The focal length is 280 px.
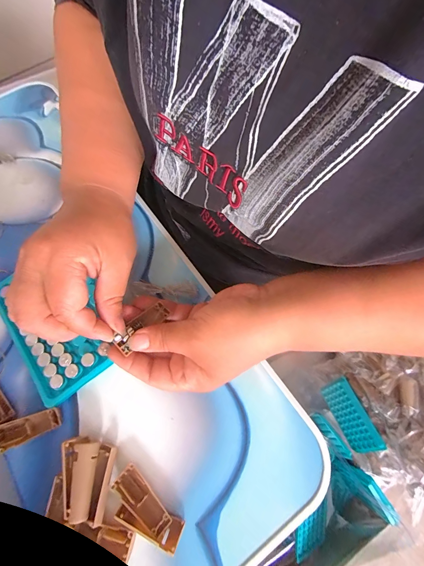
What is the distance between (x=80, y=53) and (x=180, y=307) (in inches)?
9.21

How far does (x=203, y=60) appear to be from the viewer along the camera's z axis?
0.531 feet

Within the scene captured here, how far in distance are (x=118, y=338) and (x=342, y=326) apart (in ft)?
0.536

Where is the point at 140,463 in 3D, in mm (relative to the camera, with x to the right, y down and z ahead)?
(-58, 146, 225)

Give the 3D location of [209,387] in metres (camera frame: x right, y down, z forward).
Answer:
(-0.002, 0.076, 0.204)

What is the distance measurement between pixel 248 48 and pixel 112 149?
130 millimetres

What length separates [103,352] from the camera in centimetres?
24.3

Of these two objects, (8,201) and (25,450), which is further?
(8,201)

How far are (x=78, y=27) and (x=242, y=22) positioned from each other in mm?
180

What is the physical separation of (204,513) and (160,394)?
9.4 centimetres

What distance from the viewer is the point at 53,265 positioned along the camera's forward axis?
0.173m

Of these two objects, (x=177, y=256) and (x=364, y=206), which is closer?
(x=364, y=206)

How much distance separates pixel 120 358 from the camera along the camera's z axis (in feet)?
0.733

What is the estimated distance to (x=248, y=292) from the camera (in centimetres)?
21.3

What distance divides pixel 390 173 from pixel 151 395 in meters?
0.232

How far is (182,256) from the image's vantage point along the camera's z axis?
287mm

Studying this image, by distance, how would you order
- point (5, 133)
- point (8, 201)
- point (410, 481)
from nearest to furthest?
point (8, 201) < point (5, 133) < point (410, 481)

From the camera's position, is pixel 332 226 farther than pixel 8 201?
No

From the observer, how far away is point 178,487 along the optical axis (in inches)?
8.67

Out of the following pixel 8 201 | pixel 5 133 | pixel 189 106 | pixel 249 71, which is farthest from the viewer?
pixel 5 133

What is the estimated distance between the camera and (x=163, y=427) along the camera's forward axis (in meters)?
0.234

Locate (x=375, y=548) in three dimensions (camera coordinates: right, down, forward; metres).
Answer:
(0.299, 0.484, 0.509)

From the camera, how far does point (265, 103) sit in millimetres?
152
